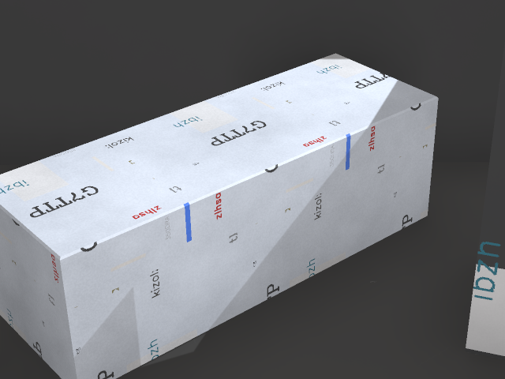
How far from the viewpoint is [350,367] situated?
0.401m

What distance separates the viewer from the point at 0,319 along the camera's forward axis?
1.416 ft

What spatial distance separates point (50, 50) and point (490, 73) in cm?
23.6

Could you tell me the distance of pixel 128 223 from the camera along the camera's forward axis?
37.1cm

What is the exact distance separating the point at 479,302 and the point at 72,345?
0.164 m

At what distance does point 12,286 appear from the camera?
405mm

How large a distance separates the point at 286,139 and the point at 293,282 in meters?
0.068

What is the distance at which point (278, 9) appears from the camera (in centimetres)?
50.2

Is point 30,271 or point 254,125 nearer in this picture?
point 30,271

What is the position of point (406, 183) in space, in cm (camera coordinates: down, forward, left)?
(-0.3, 47.4, -7.6)

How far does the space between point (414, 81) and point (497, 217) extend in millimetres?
167

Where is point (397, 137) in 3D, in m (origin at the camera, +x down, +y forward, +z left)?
(-0.024, 0.454, -0.068)

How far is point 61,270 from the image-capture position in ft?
1.162

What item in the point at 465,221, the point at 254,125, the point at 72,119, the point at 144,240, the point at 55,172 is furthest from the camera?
the point at 72,119

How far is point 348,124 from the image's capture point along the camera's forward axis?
439 millimetres

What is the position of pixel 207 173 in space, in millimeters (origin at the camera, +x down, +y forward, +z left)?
(-7, 403, 19)

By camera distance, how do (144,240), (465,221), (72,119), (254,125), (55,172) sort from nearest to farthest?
(144,240)
(55,172)
(254,125)
(465,221)
(72,119)

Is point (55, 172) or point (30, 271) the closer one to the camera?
point (30, 271)

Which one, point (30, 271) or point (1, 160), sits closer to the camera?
point (30, 271)

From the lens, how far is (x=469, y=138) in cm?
53.9

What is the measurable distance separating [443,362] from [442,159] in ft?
0.564

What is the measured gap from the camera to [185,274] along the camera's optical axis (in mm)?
398

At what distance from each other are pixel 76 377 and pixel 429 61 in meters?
0.256
